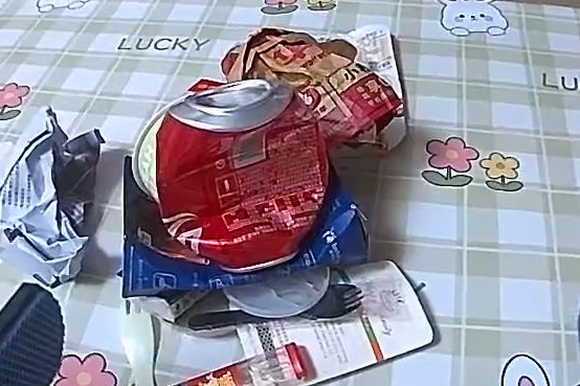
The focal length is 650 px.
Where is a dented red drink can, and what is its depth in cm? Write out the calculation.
Pixel: (240, 178)
Opposite edges: (204, 89), (270, 265)
Size in the image = √((270 − 204)² + (265 − 89)²) = 188 px
Actual size ≈ 10.4 cm
Depth = focal length × actual size / size in the image = 650 × 10.4 / 188 = 36.0 cm
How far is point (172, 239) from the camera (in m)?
0.369
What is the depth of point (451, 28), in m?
0.639
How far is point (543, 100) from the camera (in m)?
0.552
